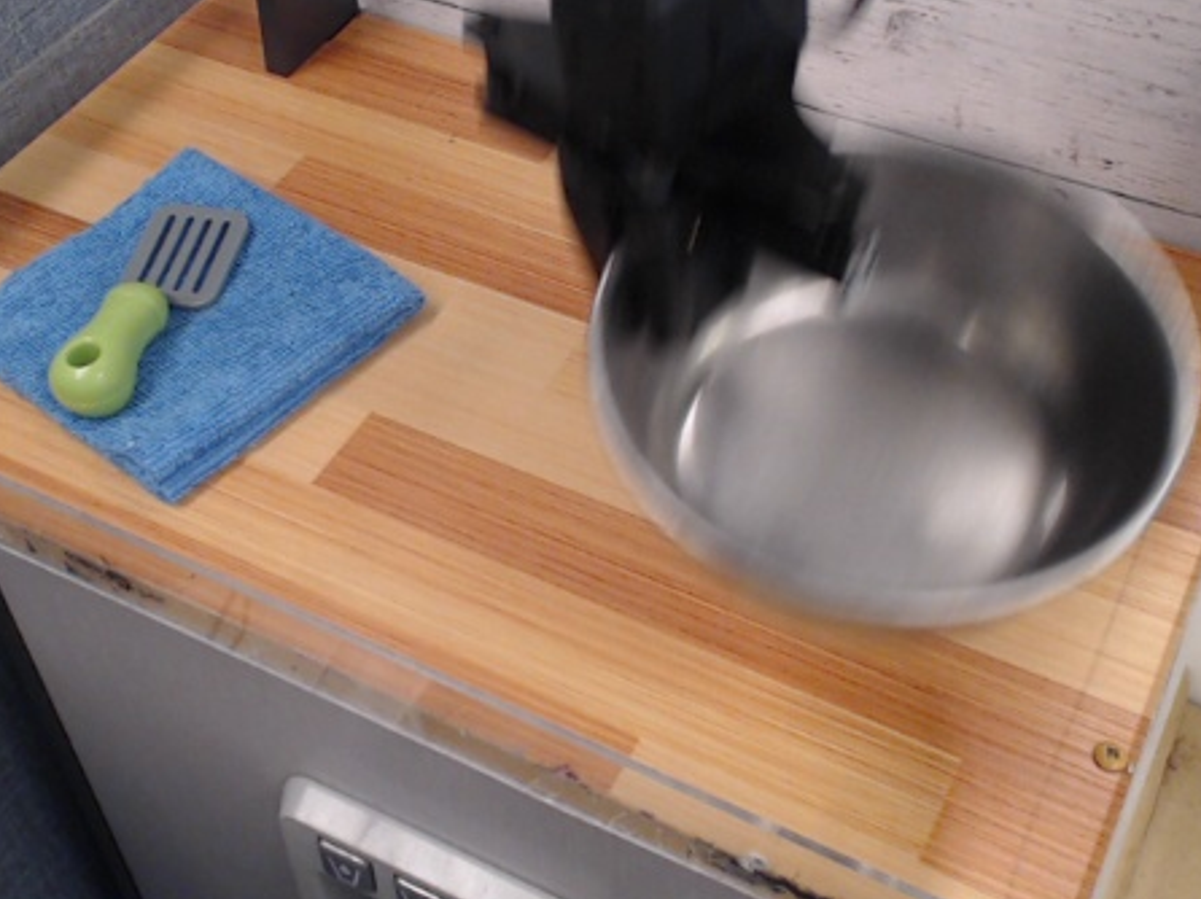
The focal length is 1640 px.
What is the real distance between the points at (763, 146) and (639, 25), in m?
0.035
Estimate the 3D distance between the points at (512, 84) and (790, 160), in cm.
7.9
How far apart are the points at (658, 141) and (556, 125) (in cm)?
4.3
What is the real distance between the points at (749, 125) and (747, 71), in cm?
1.3
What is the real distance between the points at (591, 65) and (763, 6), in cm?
3.6
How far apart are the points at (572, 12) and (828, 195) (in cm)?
6.0
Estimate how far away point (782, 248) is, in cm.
32.8
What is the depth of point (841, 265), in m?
0.318
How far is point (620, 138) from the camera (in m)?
0.326
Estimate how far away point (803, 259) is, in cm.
32.5
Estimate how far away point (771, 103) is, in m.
0.325
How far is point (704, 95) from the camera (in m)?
0.320
